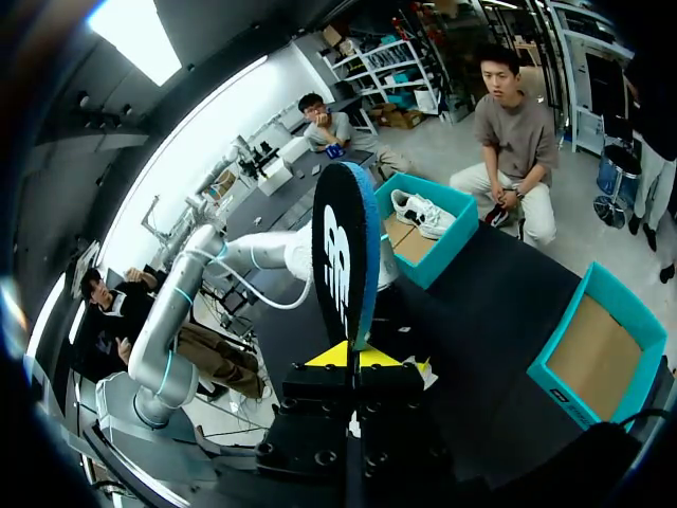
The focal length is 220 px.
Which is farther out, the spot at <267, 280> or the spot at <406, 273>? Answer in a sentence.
The spot at <267, 280> is the more distant one.
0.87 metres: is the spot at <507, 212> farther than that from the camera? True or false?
true
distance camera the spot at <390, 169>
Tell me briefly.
About 2.01 metres.
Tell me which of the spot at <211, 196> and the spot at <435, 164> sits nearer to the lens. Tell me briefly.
The spot at <435, 164>, it seems.
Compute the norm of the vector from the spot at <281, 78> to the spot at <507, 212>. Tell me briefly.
Close to 4.57 metres.
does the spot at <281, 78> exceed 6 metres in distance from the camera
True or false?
false
